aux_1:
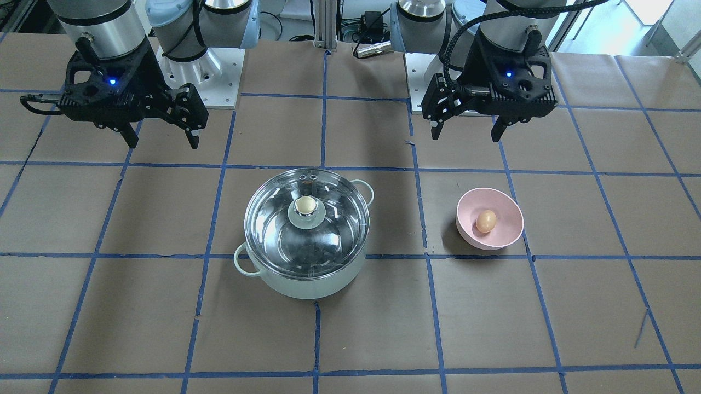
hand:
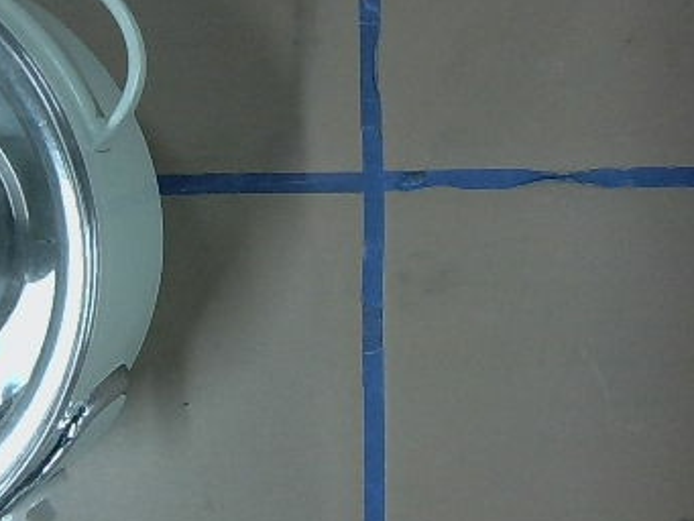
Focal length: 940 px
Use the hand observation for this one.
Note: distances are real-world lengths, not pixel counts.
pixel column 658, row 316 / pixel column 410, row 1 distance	19.5 cm
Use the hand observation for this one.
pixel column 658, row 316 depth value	46.5 cm
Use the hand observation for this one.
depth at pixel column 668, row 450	47.3 cm
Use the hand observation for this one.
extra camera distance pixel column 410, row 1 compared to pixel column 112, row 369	6.8 cm
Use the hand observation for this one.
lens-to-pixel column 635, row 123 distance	45.4 cm
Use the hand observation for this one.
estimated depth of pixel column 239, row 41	44.6 cm
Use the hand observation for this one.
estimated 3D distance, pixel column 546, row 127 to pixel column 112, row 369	23.1 cm
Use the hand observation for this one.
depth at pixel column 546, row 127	45.3 cm
